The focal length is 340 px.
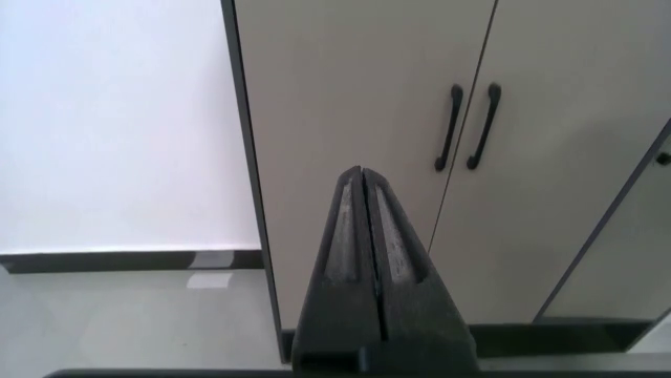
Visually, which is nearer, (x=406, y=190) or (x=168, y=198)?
(x=406, y=190)

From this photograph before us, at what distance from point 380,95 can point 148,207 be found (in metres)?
0.542

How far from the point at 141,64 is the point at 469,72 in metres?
0.446

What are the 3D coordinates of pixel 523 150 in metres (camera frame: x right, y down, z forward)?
(0.214, -0.049, 0.388)

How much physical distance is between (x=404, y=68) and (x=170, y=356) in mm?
528

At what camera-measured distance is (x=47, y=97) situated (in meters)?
0.518

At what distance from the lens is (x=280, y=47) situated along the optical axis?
305 mm

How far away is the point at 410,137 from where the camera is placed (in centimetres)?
37.3

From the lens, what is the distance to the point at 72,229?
0.690 meters

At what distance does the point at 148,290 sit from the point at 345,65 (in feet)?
1.743

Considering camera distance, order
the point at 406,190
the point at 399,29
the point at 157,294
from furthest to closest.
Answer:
1. the point at 157,294
2. the point at 406,190
3. the point at 399,29

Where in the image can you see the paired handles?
(485,125)

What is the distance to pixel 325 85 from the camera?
1.085ft

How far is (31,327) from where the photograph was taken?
545mm

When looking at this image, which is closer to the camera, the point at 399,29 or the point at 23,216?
the point at 399,29

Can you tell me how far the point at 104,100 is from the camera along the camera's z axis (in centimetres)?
52.5

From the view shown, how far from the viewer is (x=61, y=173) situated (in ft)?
2.001

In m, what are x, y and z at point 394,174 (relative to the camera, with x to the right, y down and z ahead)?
(0.070, -0.022, 0.405)
